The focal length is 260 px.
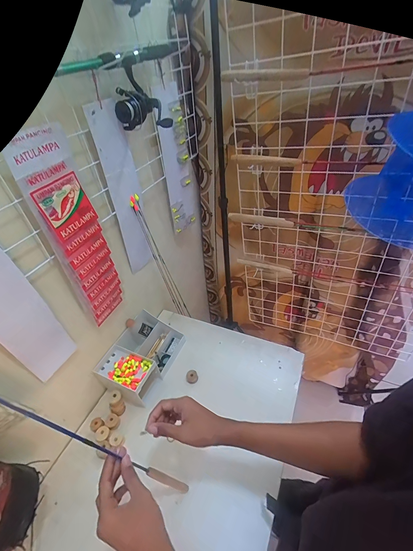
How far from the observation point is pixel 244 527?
51.0 centimetres

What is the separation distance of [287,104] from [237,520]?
3.339 ft

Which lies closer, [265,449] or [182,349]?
[265,449]

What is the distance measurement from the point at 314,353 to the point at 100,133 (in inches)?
47.03

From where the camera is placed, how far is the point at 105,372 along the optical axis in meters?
0.70

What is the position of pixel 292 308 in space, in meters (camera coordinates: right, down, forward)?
(0.339, 0.130, 1.033)

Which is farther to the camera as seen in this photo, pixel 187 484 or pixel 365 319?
pixel 365 319

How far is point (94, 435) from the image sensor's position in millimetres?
643

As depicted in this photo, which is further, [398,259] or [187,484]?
[398,259]

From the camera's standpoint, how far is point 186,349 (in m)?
0.82

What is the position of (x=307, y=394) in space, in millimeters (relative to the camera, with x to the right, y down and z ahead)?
(519, 609, 1344)

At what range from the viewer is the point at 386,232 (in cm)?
68.7

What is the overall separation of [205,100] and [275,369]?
824 mm

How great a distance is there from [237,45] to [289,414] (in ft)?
3.08

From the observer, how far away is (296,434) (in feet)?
1.28

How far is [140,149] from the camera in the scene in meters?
0.68

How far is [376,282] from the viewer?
788 millimetres

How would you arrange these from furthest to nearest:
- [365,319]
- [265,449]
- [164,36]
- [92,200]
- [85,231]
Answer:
[365,319], [164,36], [92,200], [85,231], [265,449]

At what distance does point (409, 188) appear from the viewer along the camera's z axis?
594 millimetres

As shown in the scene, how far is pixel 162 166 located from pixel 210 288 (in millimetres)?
676

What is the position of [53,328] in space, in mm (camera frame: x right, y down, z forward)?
(-312, 109, 535)

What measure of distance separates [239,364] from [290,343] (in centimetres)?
61.5

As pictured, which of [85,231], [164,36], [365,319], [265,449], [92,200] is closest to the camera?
[265,449]
